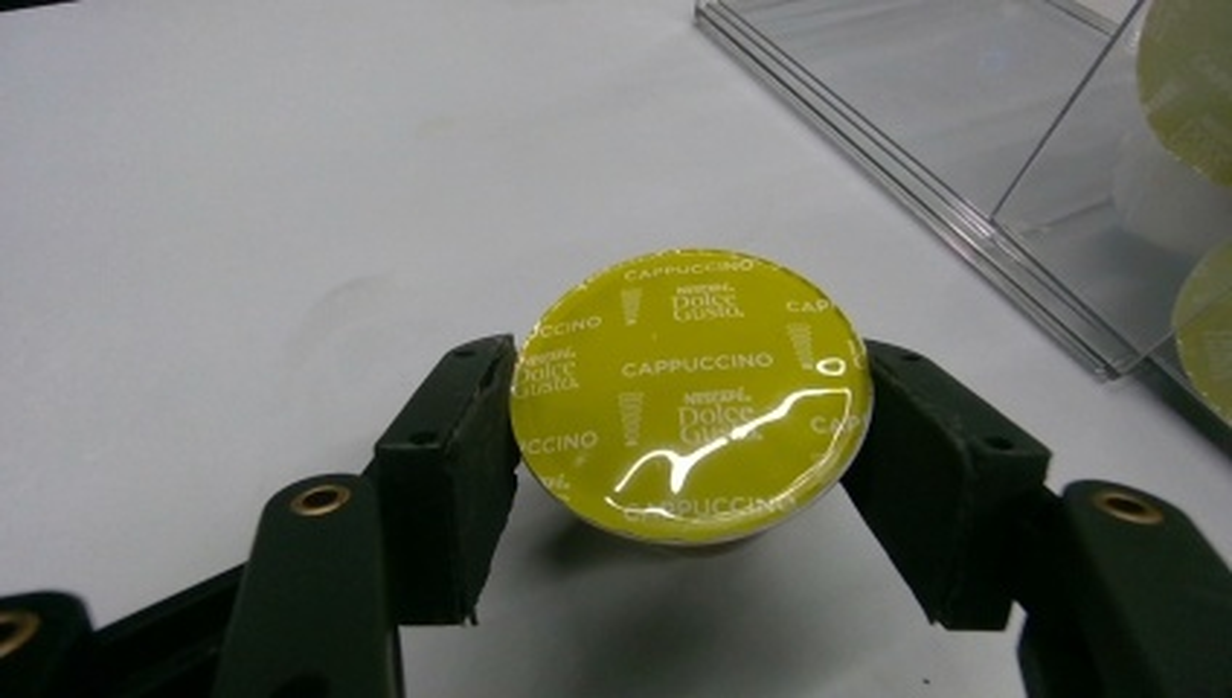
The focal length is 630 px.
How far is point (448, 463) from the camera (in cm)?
7.1
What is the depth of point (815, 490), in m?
0.081
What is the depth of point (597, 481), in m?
0.085
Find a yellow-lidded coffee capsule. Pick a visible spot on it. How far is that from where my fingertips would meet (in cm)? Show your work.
Where the fingertips would meet: at (670, 391), depth: about 11.4 cm
Yellow-lidded coffee capsule: at (690, 399), depth: about 9.0 cm
Ahead = object depth - fingertip depth = 9.0 - 11.4 = -2.4 cm
Right of the fingertips: about 0.1 cm
Down from the fingertips: about 0.0 cm
Total distance = sqrt(ahead^2 + right^2 + down^2) = sqrt((-2.4)^2 + 0.1^2 + 0.0^2) = 2.4 cm
